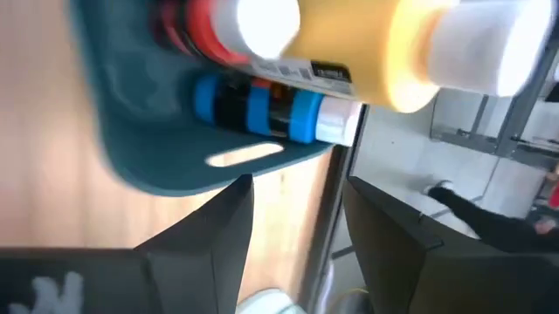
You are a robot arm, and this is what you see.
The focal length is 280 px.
Question: how much sideways and how much vertical for the gripper to target the white-capped blue bottle seen at 257,105
A rough figure will do. Reply in plain English.
Answer: To point right at the white-capped blue bottle seen at 257,105, I need to shift 23 mm to the left and 25 mm up.

